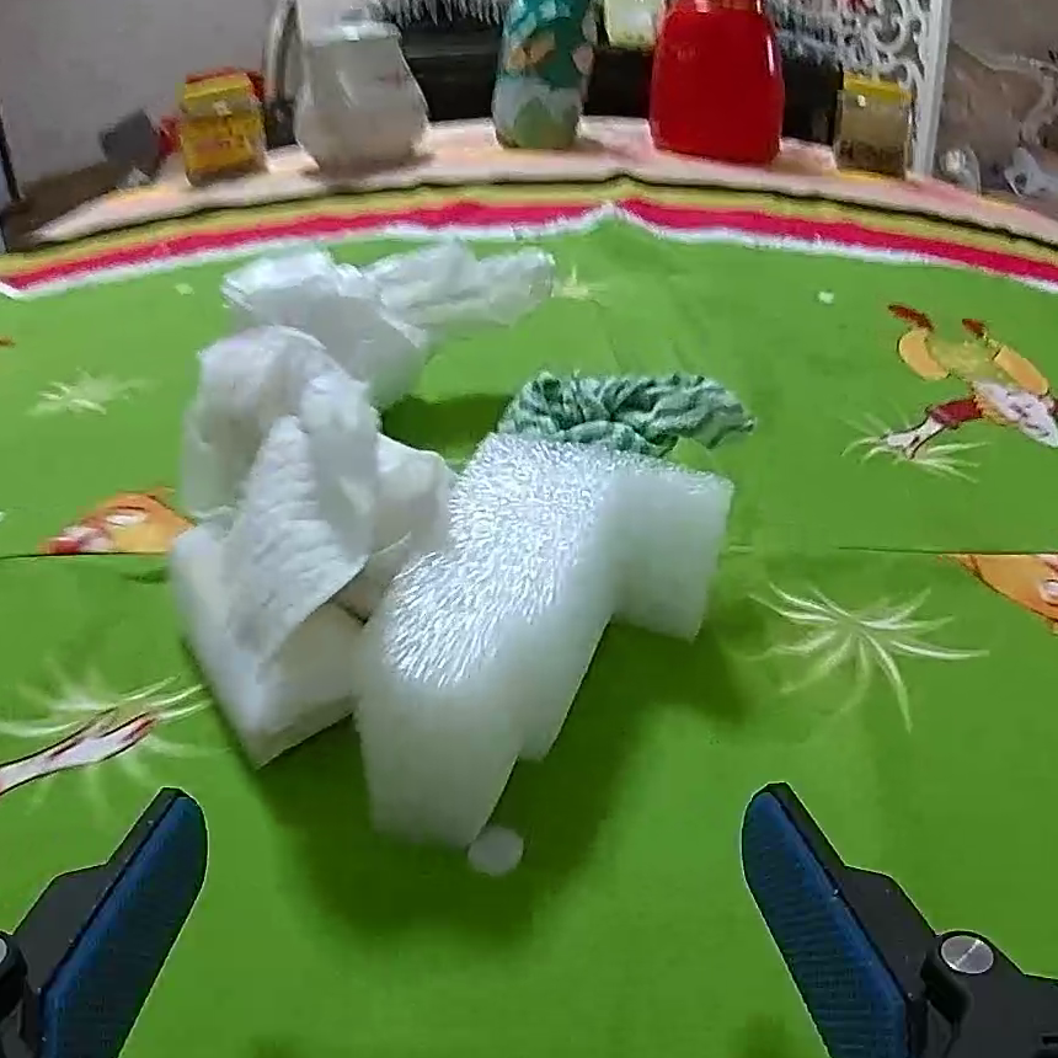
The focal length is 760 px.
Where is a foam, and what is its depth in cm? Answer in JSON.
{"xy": [568, 539], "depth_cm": 15.7}
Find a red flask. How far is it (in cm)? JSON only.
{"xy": [719, 78], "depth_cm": 58.3}
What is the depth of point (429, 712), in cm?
13.8
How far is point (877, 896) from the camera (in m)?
0.08
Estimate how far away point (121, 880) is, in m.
0.09
